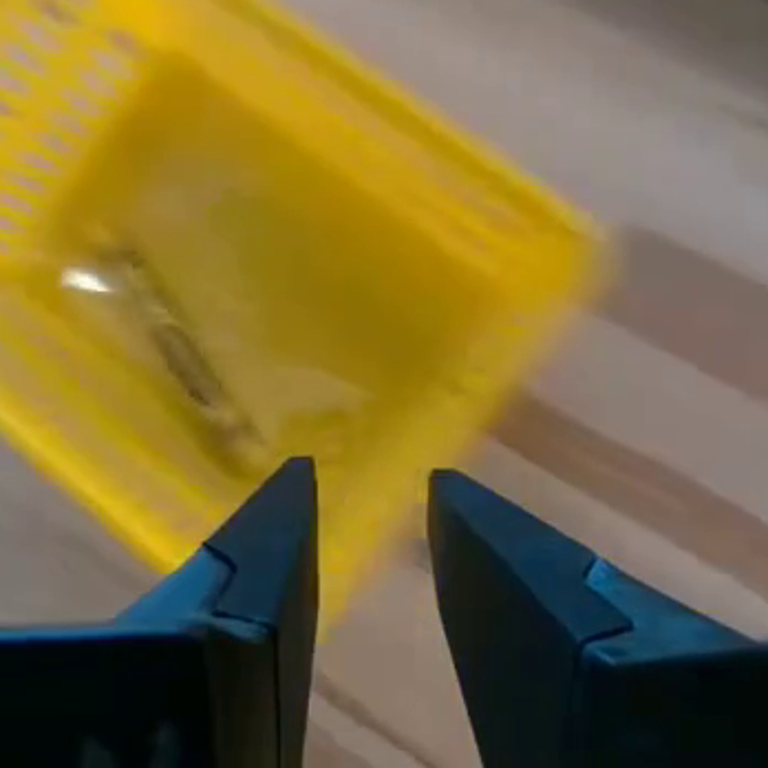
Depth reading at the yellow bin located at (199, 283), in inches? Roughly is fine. 8 in
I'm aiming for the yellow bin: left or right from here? left
